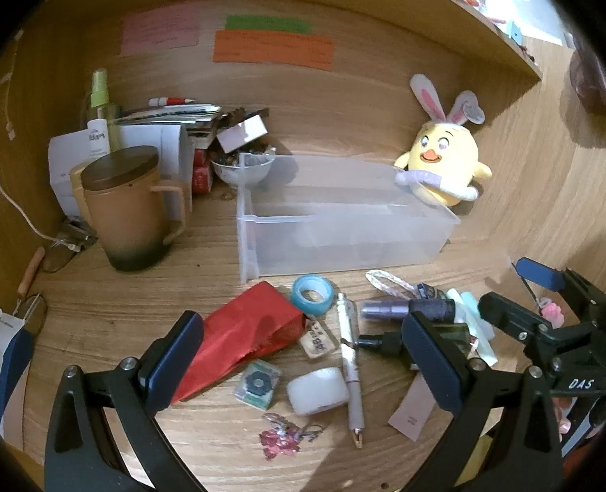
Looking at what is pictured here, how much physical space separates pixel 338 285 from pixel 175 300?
0.167m

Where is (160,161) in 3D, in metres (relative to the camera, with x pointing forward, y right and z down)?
(0.236, -0.169, -0.100)

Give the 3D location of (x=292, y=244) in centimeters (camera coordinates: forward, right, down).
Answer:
(21.8, -1.0, -0.2)

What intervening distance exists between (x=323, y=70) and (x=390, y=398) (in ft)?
1.562

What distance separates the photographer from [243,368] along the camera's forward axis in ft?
0.543

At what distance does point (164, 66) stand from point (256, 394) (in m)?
0.471

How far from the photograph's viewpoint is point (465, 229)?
0.393m

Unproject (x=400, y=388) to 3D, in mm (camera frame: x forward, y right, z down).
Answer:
(163, 82, 119)

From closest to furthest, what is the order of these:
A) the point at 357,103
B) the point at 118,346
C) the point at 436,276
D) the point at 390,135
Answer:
the point at 118,346 < the point at 436,276 < the point at 357,103 < the point at 390,135

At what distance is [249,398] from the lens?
14.0 centimetres

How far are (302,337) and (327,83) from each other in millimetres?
412

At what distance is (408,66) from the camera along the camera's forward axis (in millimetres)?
350

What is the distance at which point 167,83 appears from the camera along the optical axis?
0.951 ft

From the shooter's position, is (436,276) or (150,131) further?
(436,276)

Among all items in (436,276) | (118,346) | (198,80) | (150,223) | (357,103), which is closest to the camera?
(118,346)

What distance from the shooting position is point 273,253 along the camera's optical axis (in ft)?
0.725

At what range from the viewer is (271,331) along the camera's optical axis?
0.161m

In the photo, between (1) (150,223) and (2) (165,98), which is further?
(2) (165,98)

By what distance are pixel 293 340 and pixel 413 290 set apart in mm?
149

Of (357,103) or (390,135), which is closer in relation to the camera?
(357,103)

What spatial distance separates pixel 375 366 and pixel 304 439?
0.282ft

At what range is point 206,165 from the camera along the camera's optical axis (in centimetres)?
32.0

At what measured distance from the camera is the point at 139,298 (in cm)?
19.5
